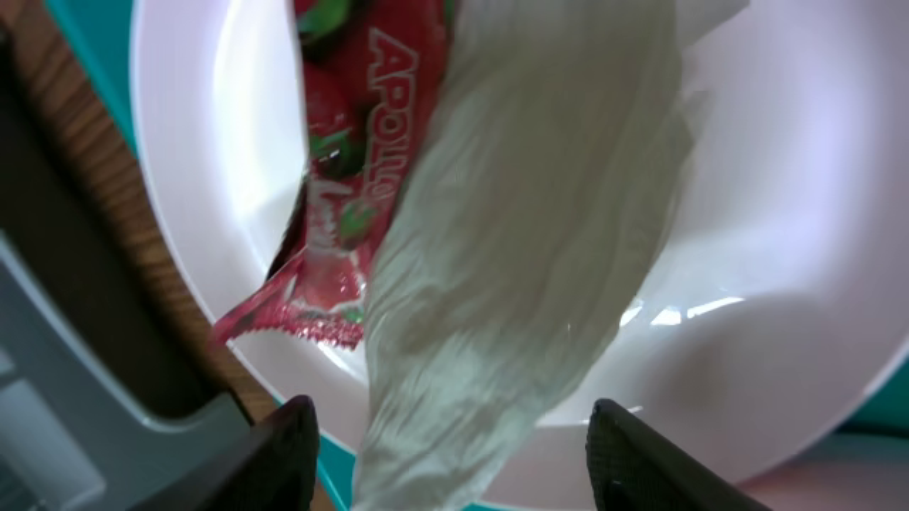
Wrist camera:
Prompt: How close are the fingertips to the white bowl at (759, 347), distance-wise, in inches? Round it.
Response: 3 in

